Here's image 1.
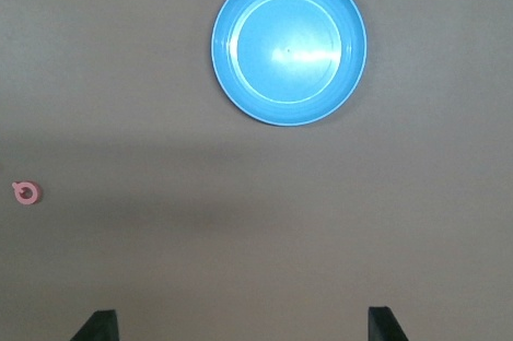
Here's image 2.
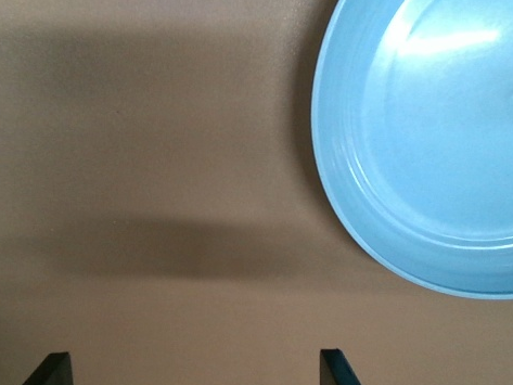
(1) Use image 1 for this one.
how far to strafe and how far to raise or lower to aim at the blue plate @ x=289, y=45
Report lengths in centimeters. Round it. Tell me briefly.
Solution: 4 cm to the right and 16 cm up should do it.
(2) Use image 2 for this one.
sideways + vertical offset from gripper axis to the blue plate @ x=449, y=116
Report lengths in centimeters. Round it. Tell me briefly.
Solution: The offset is 12 cm to the right and 10 cm up.
